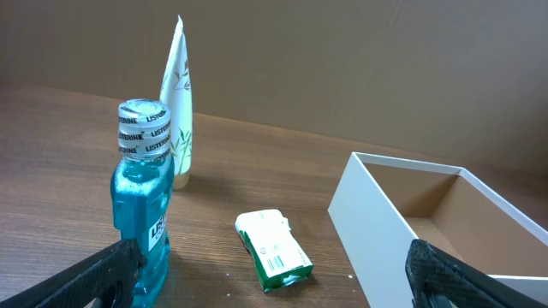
Prompt: Tell me the along-axis distance from the gripper's tips to the green-and-white soap packet.
Response: About 12.6cm

Prompt: In the gripper frame, what is the left/right and up/down move toward the green-and-white soap packet?
Response: Right: 1.0cm / down: 14.7cm

Prompt: how far do the fingers have to go forward to get to the blue mouthwash bottle located at 141,182
Response: About 7.8cm

Prompt: how far ahead of the gripper tips is the white bottle located at 175,92 along its axis
Response: About 24.3cm

Prompt: What lateral offset separates the blue mouthwash bottle located at 141,182 from the gripper's fingertips?
Response: Left: 8.3cm

